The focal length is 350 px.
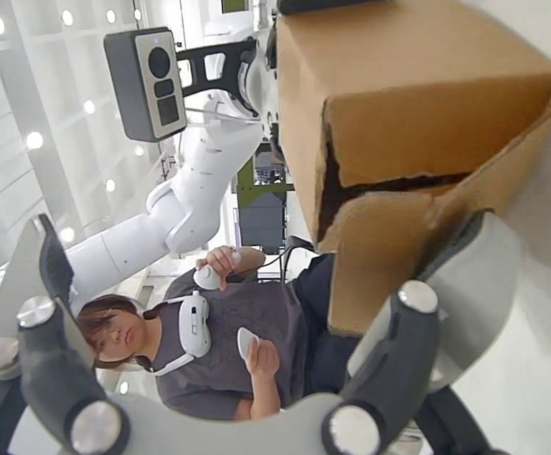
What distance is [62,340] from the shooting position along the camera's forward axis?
72 mm

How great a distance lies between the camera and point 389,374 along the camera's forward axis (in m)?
0.066

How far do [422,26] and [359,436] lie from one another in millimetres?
139

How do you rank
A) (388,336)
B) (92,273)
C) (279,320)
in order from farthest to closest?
(279,320) → (92,273) → (388,336)

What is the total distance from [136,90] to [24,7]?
6372 millimetres

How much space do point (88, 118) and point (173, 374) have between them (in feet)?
20.671

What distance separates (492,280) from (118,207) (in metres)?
7.262

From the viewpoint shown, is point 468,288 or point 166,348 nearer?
point 468,288

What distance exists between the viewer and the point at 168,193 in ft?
1.751

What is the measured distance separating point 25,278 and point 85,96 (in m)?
7.004

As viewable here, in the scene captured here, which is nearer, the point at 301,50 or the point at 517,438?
the point at 301,50

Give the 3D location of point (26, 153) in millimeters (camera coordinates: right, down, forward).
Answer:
(-3775, -1087, 4624)

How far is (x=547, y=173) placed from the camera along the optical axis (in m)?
0.118

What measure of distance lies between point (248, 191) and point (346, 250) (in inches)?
39.81

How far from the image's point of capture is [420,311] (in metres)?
0.077

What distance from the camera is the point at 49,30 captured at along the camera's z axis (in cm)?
485.7

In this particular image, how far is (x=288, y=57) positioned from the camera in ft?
0.448

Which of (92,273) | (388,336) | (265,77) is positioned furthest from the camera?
(92,273)

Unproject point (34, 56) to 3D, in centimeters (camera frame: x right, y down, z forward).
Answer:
(-378.0, -265.6, 462.3)

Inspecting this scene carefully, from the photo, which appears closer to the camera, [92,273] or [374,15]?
[374,15]

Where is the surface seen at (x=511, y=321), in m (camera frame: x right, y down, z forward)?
(0.097, 0.038, 0.148)

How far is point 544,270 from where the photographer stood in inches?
4.94

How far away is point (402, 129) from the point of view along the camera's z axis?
10.7cm
